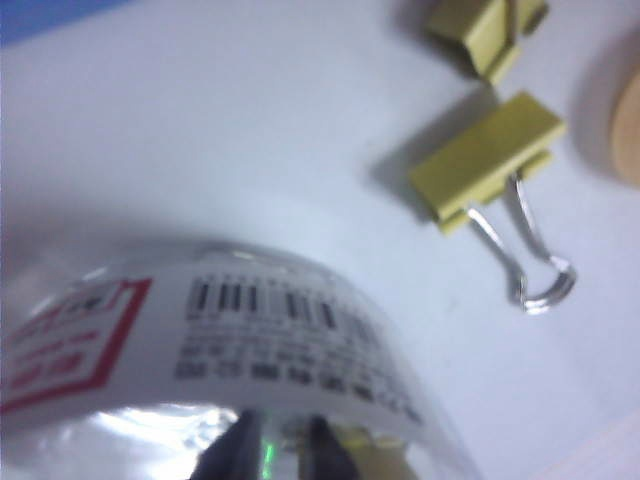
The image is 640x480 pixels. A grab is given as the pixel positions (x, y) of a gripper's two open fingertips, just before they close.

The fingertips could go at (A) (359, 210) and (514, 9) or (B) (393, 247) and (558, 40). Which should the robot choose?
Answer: B

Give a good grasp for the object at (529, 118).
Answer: [[316, 252], [635, 46]]

